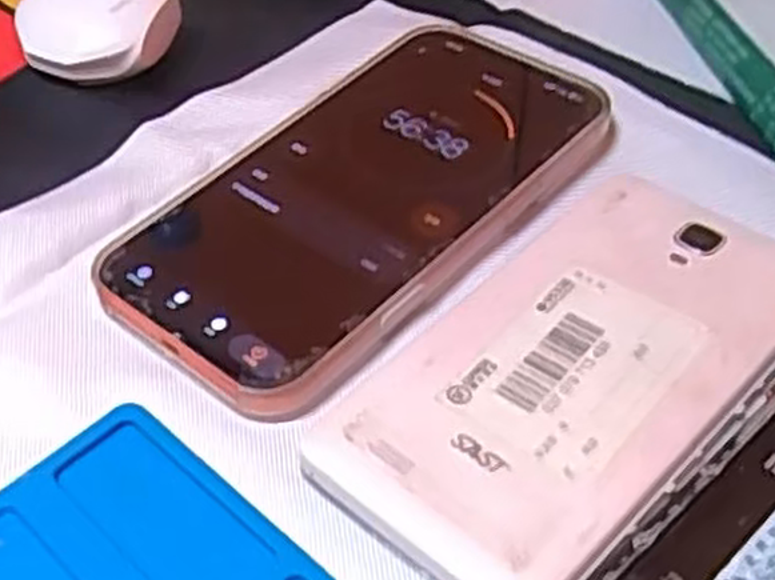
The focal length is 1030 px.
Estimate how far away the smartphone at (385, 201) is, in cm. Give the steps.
Edges: (170, 360), (532, 57)
Real size across the view: about 14.7 cm
Size in pixels = sqrt((532 - 170)^2 + (360 - 57)^2) = 472 px
Depth = focal length * real size / size in pixels = 1030 * 14.7 / 472 = 32.1 cm
